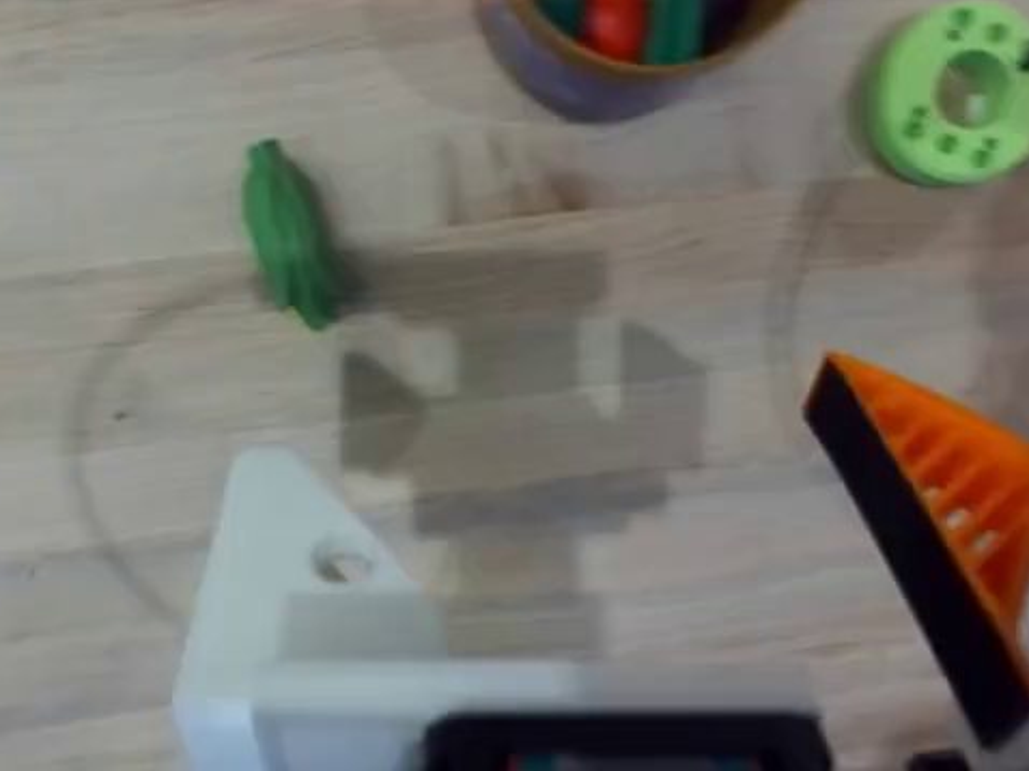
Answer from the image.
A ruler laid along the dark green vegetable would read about 98 millimeters.
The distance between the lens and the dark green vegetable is 386 millimeters.
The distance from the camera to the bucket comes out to 356 millimeters.
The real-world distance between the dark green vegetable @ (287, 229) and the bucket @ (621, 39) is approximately 179 millimeters.
